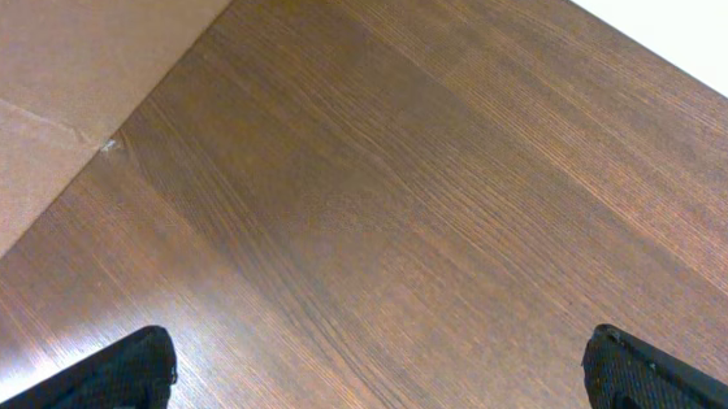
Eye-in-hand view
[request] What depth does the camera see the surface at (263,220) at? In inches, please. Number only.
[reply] 17.2
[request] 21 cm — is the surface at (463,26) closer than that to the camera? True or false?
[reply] False.
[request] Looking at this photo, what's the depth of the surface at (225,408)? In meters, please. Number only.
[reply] 0.411
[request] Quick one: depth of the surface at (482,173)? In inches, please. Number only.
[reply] 15.8
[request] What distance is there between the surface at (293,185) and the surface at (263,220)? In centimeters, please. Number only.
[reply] 4.7
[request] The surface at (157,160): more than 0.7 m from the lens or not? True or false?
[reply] False.
